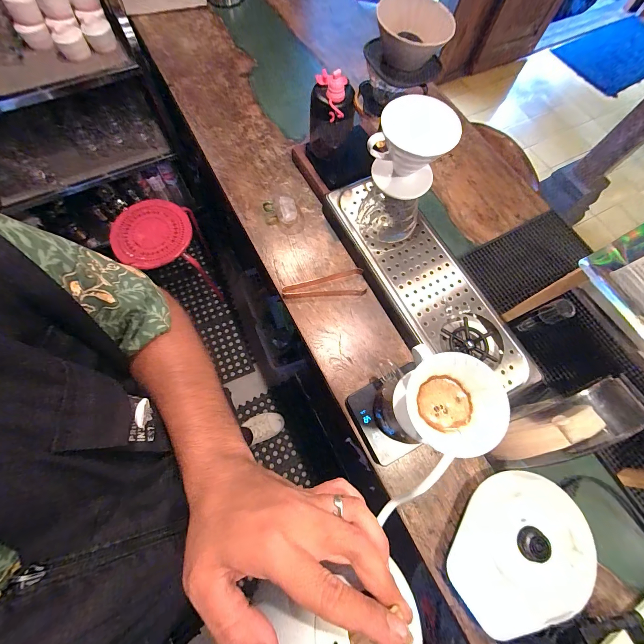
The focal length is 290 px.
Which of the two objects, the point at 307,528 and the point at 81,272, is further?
the point at 81,272

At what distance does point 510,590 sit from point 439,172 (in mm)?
786

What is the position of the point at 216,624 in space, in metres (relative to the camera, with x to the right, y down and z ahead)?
(-0.062, 0.179, 0.172)

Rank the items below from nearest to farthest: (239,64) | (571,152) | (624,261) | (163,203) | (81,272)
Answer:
(81,272) < (624,261) < (239,64) < (163,203) < (571,152)

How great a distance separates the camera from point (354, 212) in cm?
61.9

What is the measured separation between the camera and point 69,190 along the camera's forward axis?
1100 mm

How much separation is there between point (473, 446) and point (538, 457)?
0.20 m

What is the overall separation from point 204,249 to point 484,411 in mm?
1451

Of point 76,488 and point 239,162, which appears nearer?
point 76,488

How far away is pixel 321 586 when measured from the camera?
17.7 cm

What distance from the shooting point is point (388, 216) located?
1.871 ft

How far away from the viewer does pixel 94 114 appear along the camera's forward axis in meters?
1.10

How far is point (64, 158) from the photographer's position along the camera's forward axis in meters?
1.07

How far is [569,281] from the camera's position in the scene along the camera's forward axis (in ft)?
1.43

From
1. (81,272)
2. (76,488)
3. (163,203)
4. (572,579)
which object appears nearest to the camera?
(76,488)

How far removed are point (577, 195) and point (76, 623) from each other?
1943 mm

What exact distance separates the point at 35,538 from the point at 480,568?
533 mm

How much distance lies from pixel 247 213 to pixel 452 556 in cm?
73.3

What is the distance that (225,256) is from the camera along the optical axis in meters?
1.48

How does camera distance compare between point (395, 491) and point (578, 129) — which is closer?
point (395, 491)

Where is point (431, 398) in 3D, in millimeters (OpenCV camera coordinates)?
(139, 97, 369)

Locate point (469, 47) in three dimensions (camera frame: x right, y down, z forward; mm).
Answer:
(881, -1637, 1736)

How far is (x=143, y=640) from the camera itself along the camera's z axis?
0.795 feet
